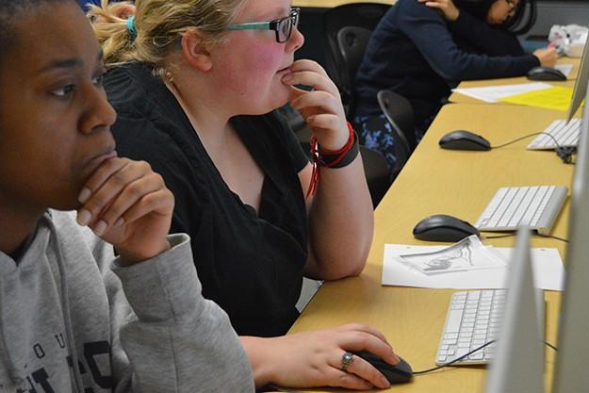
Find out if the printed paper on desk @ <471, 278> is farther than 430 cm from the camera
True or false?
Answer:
false
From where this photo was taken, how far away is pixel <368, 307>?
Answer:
235 cm
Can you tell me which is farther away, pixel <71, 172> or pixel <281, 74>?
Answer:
pixel <281, 74>
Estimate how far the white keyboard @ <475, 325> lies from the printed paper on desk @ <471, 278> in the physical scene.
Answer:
20 cm
